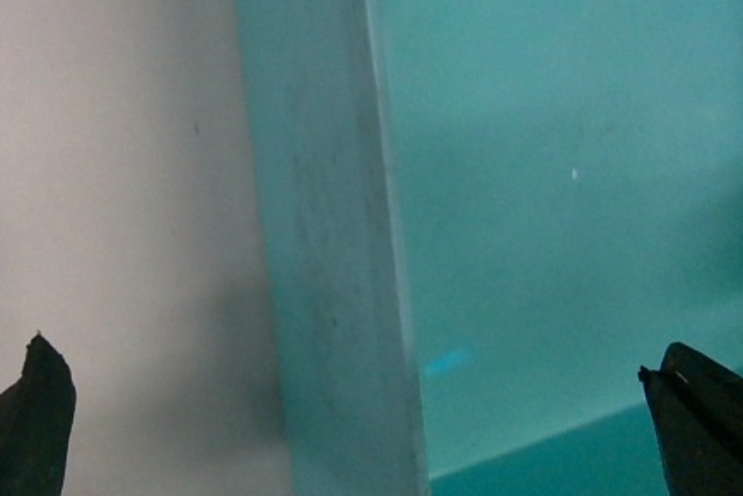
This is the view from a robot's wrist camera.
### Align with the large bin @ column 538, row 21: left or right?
Right.

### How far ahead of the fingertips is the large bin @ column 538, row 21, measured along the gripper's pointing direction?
20.9 cm.

